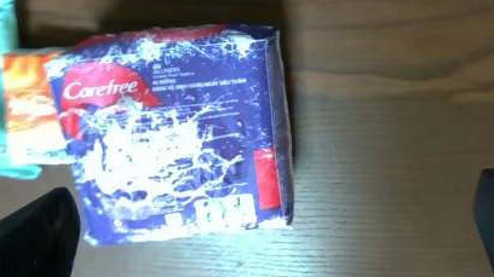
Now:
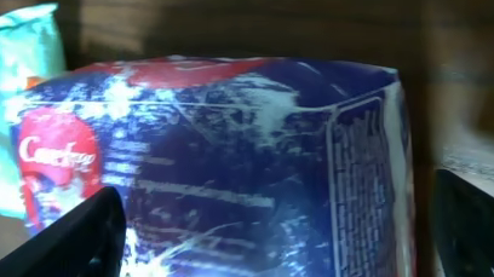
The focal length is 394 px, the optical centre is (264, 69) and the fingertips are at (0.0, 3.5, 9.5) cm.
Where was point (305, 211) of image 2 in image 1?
[259, 80]
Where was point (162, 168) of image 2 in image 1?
[188, 77]
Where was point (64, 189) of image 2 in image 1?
[110, 107]
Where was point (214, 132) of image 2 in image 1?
[216, 56]
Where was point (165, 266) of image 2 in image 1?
[195, 121]
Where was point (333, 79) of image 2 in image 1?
[259, 32]
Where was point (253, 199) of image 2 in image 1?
[237, 81]
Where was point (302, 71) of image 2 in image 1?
[244, 28]
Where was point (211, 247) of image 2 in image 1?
[218, 107]
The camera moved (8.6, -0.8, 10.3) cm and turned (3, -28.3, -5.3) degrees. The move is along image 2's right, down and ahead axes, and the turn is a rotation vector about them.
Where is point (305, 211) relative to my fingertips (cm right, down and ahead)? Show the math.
Same point in image 1: (259, 80)
Lens distortion: small
Without the rotation = (259, 80) rotated by (-3, 28.3, 5.3) degrees = (468, 113)
Parallax in x = 468 - 305 = 163 px
Pixels from centre = 468 - 264 = 204 px
Depth = (focal length * move right - pixels from centre * move ahead) / parallax = (394 * 8.6 - 204 * 10.3) / 163 = (3388.4 - 2101.2) / 163 = 1287.2 / 163 = 7.9 cm
Right of the camera = (x - centre x) * depth / focal length = (305 - 264) * 7.9 / 394 = 0.8 cm
Down from the camera = (y - centre y) * depth / focal length = (211 - 69) * 7.9 / 394 = 2.8 cm
From the fingertips = (right, down, depth) - fingertips = (0.8, 2.8, 7.9) - (0.0, 3.5, 9.5) = (0.8, -0.7, -1.6) cm
Would the fingertips close on that exact spot? maybe
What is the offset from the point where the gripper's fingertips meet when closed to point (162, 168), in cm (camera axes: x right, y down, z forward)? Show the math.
Same point in image 1: (188, 77)
Lens distortion: small
Without the rotation = (188, 77) rotated by (-3, 28.3, 5.3) degrees = (386, 101)
Parallax in x = 386 - 162 = 224 px
Pixels from centre = 386 - 264 = 122 px
Depth = (focal length * move right - pixels from centre * move ahead) / parallax = (394 * 8.6 - 122 * 10.3) / 224 = (3388.4 - 1256.6) / 224 = 2131.8 / 224 = 9.5 cm
Right of the camera = (x - centre x) * depth / focal length = (162 - 264) * 9.5 / 394 = -2.5 cm
Down from the camera = (y - centre y) * depth / focal length = (168 - 69) * 9.5 / 394 = 2.4 cm
From the fingertips = (right, down, depth) - fingertips = (-2.5, 2.4, 9.5) - (0.0, 3.5, 9.5) = (-2.5, -1.1, 0.0) cm
Would the fingertips close on that exact spot? maybe
